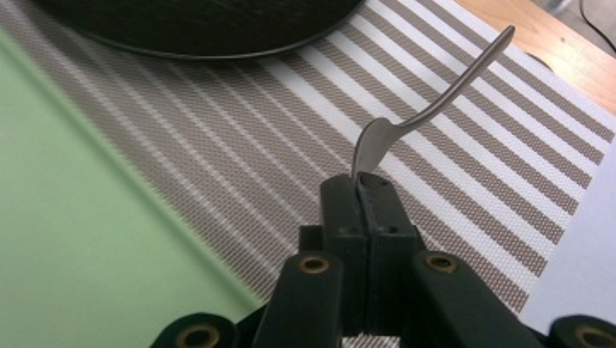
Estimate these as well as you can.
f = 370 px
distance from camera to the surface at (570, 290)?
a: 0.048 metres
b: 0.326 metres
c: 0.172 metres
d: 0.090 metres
c
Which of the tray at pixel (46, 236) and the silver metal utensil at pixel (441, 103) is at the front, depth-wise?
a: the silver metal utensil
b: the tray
b
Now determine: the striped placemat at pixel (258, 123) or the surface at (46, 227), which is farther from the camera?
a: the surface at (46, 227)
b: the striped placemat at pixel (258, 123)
b
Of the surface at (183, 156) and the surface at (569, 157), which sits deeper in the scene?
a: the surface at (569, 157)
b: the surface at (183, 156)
a
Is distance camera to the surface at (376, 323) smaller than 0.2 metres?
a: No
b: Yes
b
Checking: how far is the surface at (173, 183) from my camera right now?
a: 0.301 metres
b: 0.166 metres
b
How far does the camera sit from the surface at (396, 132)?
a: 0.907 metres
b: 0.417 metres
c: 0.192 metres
c
